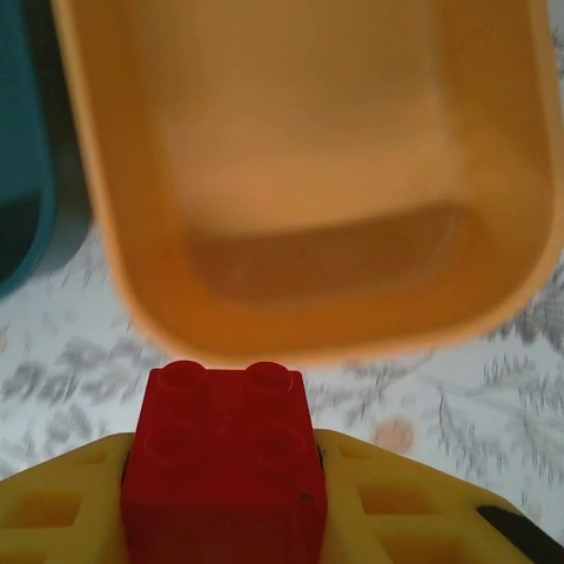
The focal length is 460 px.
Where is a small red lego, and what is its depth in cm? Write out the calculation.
Location: (223, 482)
Opposite edges: (128, 462), (319, 462)
Apparent size = 319 - 128 = 191 px
True size: about 3.0 cm
Distance from the camera = focal length * true size / apparent size = 460 * 3.0 / 191 = 7.2 cm
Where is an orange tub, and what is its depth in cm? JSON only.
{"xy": [330, 179], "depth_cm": 22.1}
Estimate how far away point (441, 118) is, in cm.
20.9
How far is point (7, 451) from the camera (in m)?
0.27
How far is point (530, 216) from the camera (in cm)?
16.0
